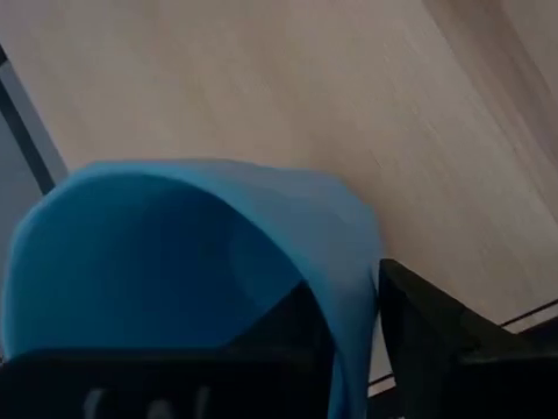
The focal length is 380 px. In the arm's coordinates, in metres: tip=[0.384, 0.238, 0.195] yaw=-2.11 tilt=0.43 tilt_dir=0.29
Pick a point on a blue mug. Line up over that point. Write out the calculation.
Blue mug: at (166, 246)
Where the gripper would land: (365, 279)
Offset right in the picture ≈ -0.069 m
Offset up in the picture ≈ 0.008 m
Picture right, in the arm's axes = (cos(yaw), sin(yaw)) = (cos(-2.11), sin(-2.11)) = (-0.513, -0.858)
Picture up, in the arm's axes = (-sin(yaw), cos(yaw)) = (0.858, -0.513)
Move = offset right × picture right + offset up × picture up = -0.069 × (-0.513, -0.858) + 0.008 × (0.858, -0.513) = (0.042, 0.055) m
New position = tip + move = (0.384, 0.238) + (0.042, 0.055) = (0.426, 0.293) m
Length of the move = √(0.042² + 0.055²) = 0.069 m
Already lined up (within 0.02 m)? 0.069 ≥ 0.02, so no
